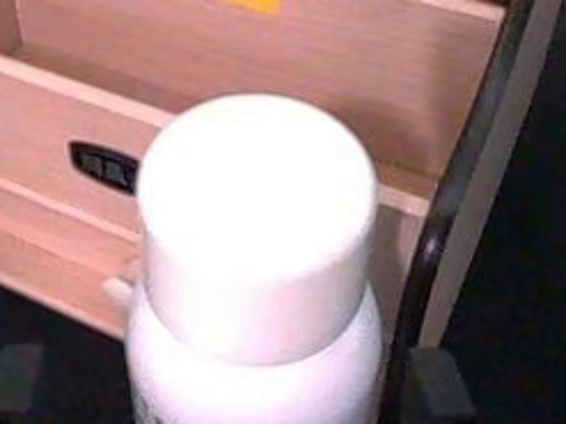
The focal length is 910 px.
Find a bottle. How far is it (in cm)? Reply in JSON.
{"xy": [253, 344], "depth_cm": 13.3}
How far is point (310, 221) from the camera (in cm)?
12.6
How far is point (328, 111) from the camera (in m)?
0.27
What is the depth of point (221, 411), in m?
0.14
